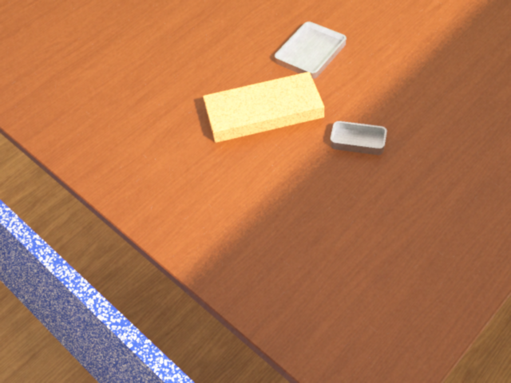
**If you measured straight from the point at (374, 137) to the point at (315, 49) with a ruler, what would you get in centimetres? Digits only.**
24.5

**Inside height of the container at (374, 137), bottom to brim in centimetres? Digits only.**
1.5

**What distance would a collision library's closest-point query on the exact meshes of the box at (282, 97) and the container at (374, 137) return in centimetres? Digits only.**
3.3

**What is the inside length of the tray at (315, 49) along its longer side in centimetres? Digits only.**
11.3

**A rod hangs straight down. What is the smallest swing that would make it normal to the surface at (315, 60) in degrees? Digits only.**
0

